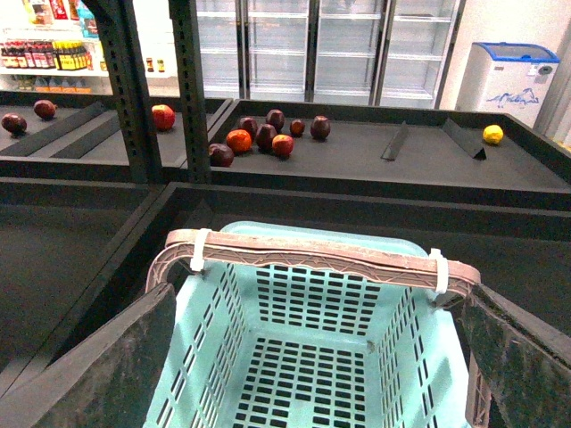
more remote of the point at (462, 390) and the point at (326, 337): point at (326, 337)
nearer to lens (the point at (451, 399) / the point at (29, 361)): point at (451, 399)
the basket seen at (308, 343) depth value (millimetres): 567
